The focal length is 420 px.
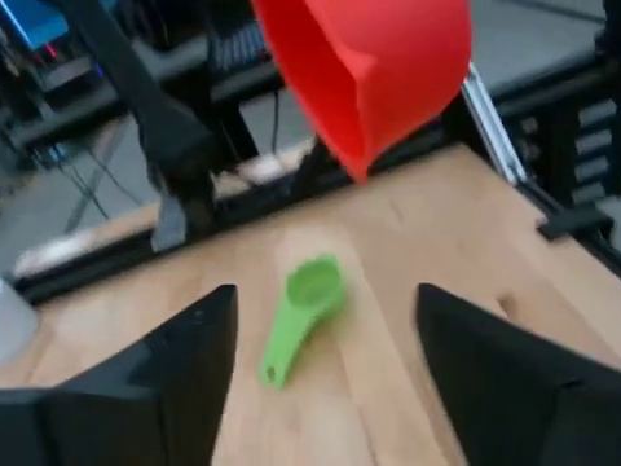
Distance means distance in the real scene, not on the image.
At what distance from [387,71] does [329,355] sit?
303mm

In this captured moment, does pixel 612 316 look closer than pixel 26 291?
Yes

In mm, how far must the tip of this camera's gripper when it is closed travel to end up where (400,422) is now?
245

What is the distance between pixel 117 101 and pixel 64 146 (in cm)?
19.0

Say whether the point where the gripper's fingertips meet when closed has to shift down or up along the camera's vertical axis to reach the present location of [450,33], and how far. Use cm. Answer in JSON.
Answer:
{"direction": "up", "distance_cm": 7.8}

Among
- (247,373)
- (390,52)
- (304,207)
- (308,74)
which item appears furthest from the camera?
(304,207)

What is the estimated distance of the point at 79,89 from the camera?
0.908 m

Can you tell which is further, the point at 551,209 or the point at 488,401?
the point at 551,209

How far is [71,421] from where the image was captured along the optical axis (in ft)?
0.124

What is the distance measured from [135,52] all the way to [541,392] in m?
0.530

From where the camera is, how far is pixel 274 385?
370 millimetres

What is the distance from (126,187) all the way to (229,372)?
3360mm

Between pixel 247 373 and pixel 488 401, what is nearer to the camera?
pixel 488 401

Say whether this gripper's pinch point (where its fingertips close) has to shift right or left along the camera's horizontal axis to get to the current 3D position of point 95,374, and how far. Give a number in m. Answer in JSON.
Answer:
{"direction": "left", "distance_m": 0.036}

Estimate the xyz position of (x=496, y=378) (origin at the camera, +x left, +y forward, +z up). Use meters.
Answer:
(-0.032, 0.073, -0.025)

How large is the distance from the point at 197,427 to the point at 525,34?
349.0cm

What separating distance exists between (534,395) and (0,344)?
0.634 metres

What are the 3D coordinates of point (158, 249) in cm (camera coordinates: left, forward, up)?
(21.4, 57.6, -2.3)

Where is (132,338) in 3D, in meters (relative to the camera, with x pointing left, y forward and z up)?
(0.210, 0.479, -0.124)

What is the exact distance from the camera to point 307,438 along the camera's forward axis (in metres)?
0.324

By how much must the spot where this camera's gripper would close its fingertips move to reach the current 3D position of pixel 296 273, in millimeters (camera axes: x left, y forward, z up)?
(19, 325, -22)

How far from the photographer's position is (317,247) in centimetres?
50.2

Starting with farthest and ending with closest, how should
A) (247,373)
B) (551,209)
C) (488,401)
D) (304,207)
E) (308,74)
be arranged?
(304,207), (551,209), (247,373), (308,74), (488,401)

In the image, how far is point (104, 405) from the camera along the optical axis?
0.044 meters

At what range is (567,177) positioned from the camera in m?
0.616

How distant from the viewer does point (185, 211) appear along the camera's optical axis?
1.884 ft

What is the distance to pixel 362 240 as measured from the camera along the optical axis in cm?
48.8
